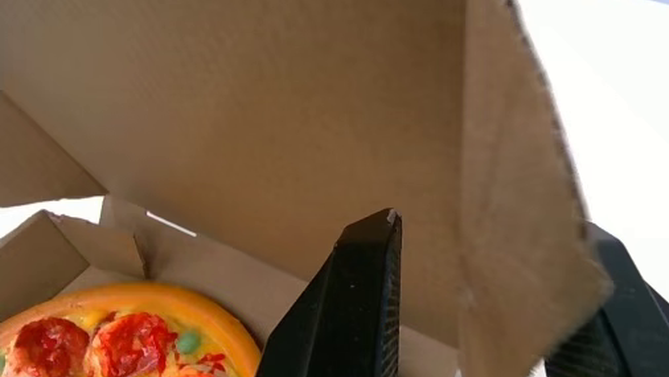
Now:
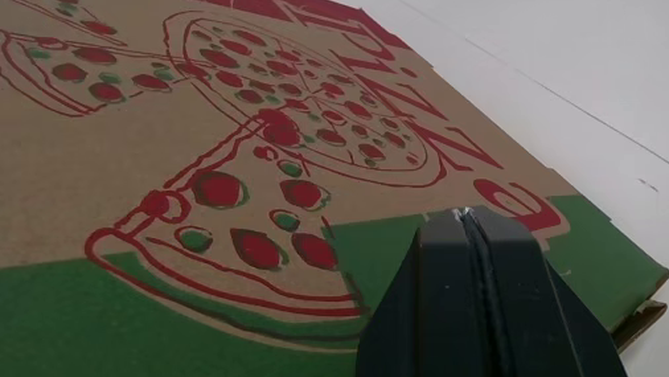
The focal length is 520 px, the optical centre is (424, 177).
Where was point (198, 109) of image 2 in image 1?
out of view
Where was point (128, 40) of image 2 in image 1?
out of view
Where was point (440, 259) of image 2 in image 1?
on the gripper
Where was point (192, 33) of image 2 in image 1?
out of view
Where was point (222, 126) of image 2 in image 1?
out of view
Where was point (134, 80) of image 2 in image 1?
out of view
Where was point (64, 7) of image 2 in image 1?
out of view
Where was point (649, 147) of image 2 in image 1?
hidden
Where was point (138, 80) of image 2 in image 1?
out of view
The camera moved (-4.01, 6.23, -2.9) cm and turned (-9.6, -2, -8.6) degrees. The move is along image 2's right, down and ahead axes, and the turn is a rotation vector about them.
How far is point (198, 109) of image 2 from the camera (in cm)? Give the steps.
In image 1: out of view, so can't triangulate
Depth ≈ 13.1 cm
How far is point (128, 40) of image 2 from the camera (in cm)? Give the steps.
In image 1: out of view, so can't triangulate
Depth ≈ 14.5 cm
